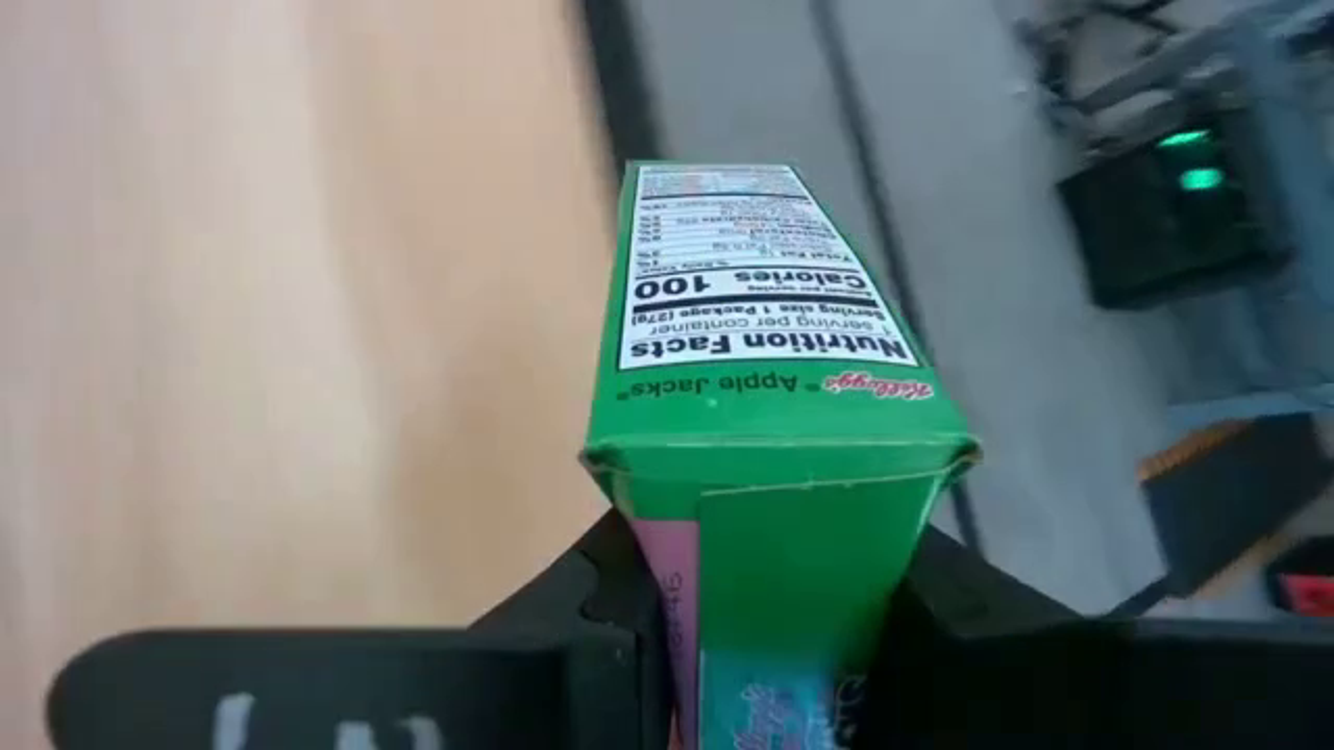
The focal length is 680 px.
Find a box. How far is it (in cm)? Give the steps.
Location: (780, 444)
Opposite edges: (587, 434), (942, 487)
Size in the image = √((942 - 587)² + (487 - 434)²) = 359 px
Actual size ≈ 3.6 cm
Distance from the camera = focal length × actual size / size in the image = 680 × 3.6 / 359 = 6.8 cm
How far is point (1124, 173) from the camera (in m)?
2.197
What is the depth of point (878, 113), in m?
1.939
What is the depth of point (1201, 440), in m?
2.464
